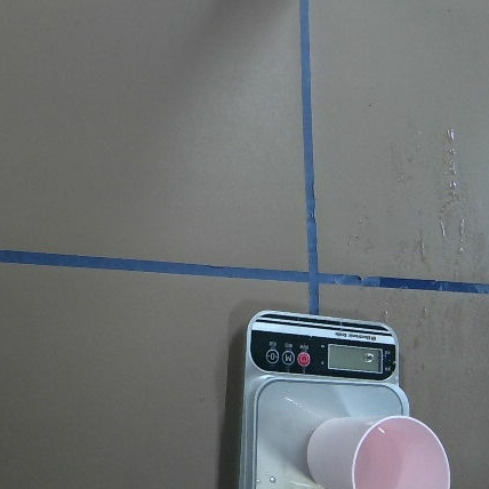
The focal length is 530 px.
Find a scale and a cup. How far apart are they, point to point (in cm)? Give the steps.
Scale: pixel (317, 369), depth ≈ 46.3 cm
Cup: pixel (375, 463), depth ≈ 41.8 cm
Offset across the image ≈ 7.2 cm
Depth offset = 46.3 - 41.8 = 4.5 cm
Total distance = √(offset across the image² + depth offset²) = √(7.2² + 4.5²) = 8.5 cm
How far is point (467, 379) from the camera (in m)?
0.524
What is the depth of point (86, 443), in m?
0.418
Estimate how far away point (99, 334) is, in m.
0.438
